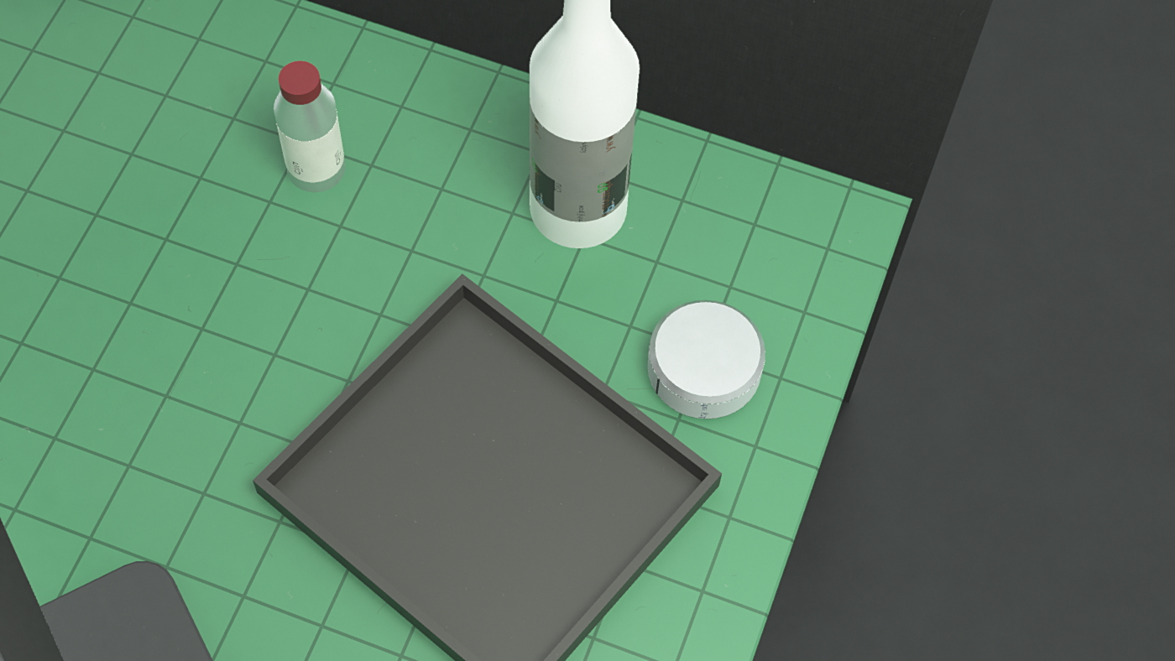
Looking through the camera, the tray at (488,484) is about 4 feet away.
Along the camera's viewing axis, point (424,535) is 4 feet out.
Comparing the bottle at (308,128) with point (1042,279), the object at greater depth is point (1042,279).
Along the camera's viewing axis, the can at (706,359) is 4 feet out.
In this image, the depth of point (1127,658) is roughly 7 feet.
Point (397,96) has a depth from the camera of 5 feet.
